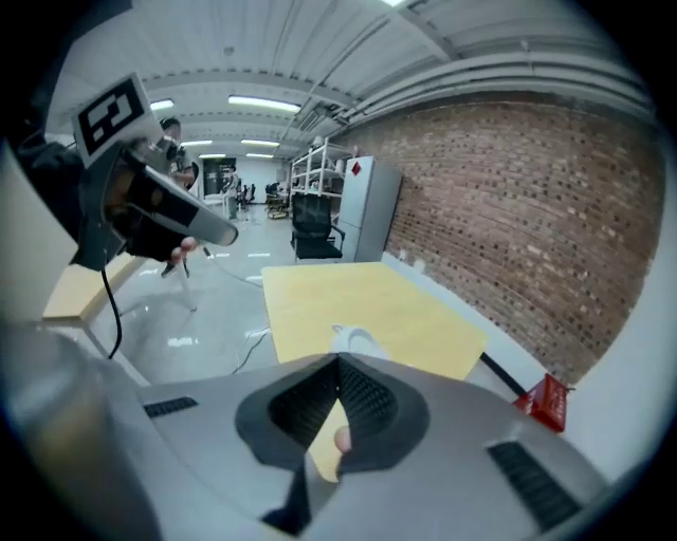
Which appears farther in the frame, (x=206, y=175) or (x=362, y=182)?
(x=206, y=175)

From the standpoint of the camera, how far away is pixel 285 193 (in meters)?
4.20

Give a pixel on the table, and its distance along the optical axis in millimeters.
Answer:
(360, 300), 432 millimeters

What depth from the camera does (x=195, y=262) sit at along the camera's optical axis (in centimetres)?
166.5

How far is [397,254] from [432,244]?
46.6cm

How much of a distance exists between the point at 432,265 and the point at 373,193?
93.1cm

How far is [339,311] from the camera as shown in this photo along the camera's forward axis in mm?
378

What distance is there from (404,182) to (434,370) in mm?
1905

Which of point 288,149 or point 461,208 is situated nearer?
point 461,208

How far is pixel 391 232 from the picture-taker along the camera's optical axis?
6.157 ft

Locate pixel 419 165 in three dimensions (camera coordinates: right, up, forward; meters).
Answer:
(0.821, 1.166, 1.383)

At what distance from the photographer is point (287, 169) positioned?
4.17 meters

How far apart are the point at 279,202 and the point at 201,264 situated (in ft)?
10.67

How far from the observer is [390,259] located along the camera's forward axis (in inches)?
75.96

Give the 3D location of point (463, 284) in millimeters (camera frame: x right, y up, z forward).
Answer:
(1068, -80, 1190)

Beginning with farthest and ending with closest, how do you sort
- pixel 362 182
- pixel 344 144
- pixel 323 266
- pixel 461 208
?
pixel 344 144 → pixel 362 182 → pixel 461 208 → pixel 323 266

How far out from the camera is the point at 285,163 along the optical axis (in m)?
4.07

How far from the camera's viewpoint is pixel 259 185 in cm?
413.5
